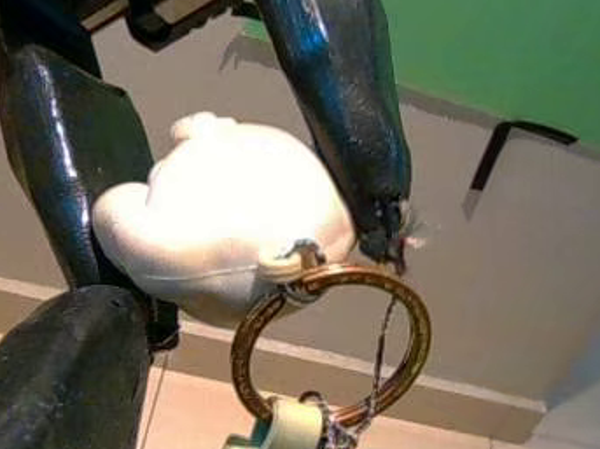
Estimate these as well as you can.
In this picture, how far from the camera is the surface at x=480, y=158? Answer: 85.3 cm.
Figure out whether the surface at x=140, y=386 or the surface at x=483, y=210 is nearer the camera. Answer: The surface at x=140, y=386.
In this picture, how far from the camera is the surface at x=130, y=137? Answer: 14.6 cm.
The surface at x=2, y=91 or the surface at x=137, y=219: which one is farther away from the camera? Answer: The surface at x=2, y=91.
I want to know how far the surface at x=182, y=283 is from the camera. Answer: 10.1 cm.
